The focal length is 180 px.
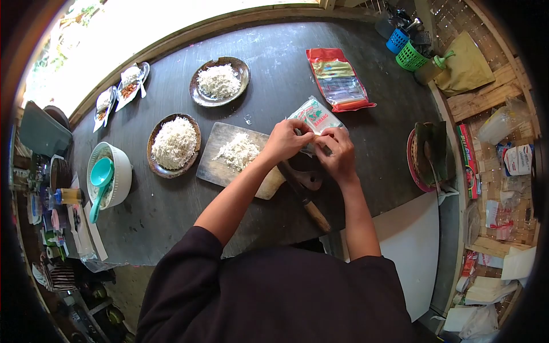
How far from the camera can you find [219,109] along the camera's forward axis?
0.451 meters

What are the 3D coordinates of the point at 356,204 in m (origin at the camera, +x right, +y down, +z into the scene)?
(0.182, 0.061, 0.369)

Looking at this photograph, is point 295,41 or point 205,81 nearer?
point 205,81

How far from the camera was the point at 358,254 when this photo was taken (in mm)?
354

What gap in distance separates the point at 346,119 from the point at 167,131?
0.522m

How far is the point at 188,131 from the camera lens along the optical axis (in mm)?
416

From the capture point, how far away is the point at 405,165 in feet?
1.521

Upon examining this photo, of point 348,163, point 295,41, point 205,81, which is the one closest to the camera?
point 348,163

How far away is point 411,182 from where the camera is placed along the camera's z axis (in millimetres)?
462

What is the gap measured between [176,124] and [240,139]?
0.197m

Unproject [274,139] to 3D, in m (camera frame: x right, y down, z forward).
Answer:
(-0.005, -0.079, 0.351)

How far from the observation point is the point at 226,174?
0.433 m

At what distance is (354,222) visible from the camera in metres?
0.368

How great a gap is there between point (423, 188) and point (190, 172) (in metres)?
0.733

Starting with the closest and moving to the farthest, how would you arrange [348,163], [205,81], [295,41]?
[348,163]
[205,81]
[295,41]

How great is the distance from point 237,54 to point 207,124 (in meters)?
0.272

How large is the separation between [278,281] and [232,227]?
0.457 ft

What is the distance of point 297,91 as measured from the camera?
1.526 ft

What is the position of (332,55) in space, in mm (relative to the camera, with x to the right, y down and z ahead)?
(182, -404, 452)

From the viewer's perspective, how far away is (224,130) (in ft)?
1.439

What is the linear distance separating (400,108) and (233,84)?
56.4 cm

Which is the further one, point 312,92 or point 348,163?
point 312,92

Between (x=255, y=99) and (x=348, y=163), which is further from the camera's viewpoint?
(x=255, y=99)
